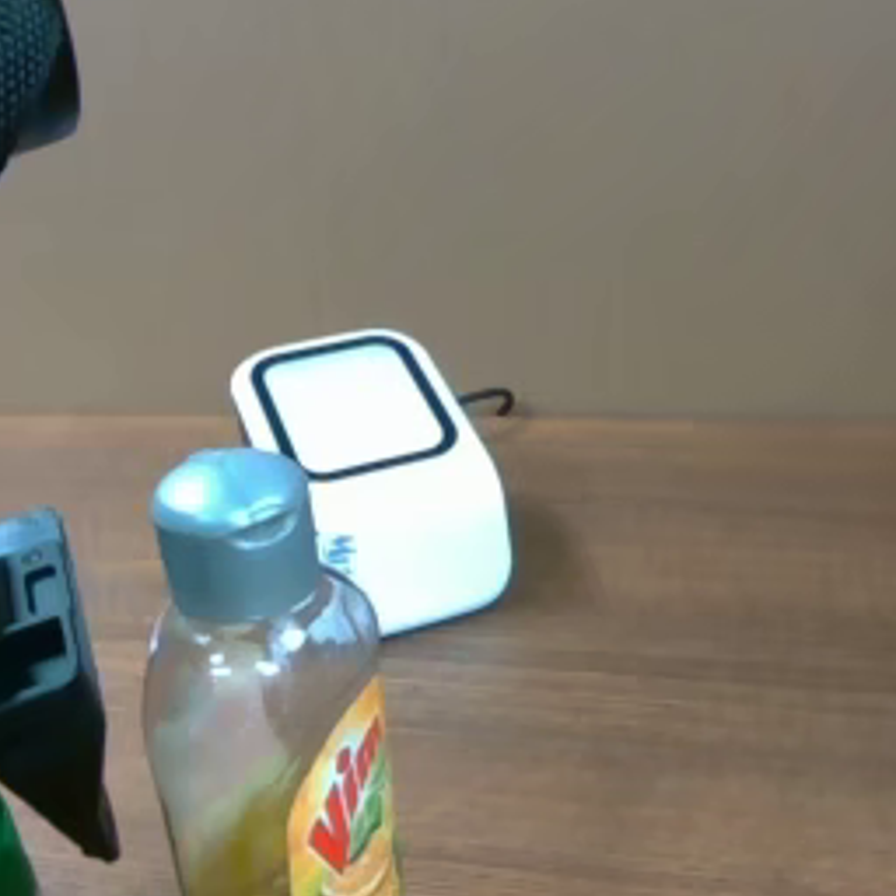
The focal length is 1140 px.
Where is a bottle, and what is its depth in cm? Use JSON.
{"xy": [264, 691], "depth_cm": 22.6}
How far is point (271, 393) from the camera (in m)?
0.486
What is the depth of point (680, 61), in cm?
53.8
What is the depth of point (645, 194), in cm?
57.1
